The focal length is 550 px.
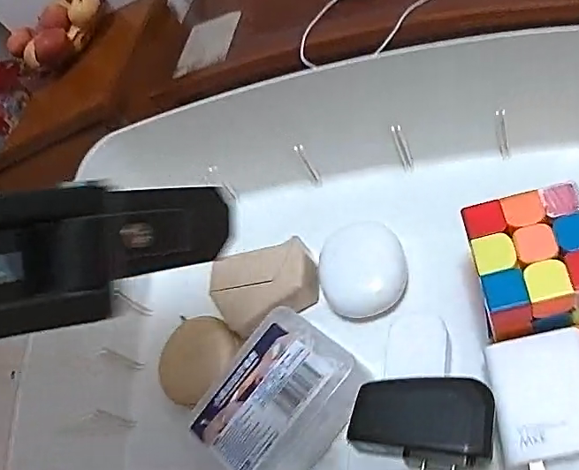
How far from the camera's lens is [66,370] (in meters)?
0.275

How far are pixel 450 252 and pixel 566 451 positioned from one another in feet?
0.414

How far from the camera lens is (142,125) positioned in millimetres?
314

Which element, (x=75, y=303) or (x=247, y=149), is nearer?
(x=75, y=303)

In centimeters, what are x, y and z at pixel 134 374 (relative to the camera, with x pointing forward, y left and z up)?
(32.2, 9.8, -8.1)

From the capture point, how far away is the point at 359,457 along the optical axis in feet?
0.718

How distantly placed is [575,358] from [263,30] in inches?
37.87

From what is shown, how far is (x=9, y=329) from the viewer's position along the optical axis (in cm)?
8.1

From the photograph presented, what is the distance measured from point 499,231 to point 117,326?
0.737 ft

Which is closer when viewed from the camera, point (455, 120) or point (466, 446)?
point (466, 446)

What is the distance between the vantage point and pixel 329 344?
24.5 cm

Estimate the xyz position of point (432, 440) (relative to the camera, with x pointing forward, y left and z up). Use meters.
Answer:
(0.191, -0.054, -0.077)

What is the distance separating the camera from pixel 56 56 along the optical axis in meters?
1.052

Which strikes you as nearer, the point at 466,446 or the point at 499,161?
the point at 466,446

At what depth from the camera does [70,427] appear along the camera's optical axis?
0.267 meters

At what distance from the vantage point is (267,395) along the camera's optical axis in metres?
0.243

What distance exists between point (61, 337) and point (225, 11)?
1.031 metres

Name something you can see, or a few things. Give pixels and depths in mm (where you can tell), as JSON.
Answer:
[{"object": "gold ball", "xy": [196, 374], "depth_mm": 288}, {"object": "colour cube", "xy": [537, 268], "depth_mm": 201}, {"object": "beige box", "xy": [264, 285], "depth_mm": 289}, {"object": "white charger", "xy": [545, 400], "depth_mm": 195}, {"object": "clear plastic box", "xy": [271, 405]}, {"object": "white rounded case", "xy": [364, 270], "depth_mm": 272}]
